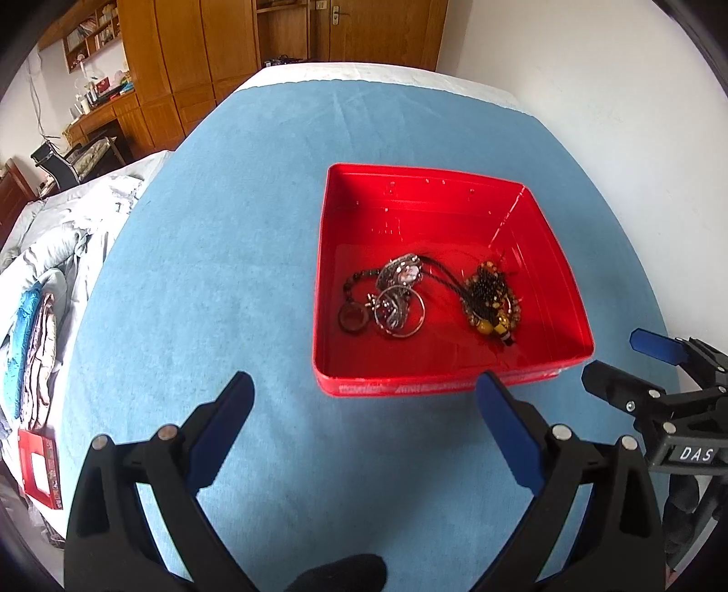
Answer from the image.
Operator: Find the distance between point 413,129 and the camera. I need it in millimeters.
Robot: 463 mm
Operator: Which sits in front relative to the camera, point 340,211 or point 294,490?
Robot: point 294,490
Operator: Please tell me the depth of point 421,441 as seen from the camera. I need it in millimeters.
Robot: 213 mm
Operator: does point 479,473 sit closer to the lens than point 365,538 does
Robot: no
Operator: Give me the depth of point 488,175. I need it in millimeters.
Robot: 406 mm
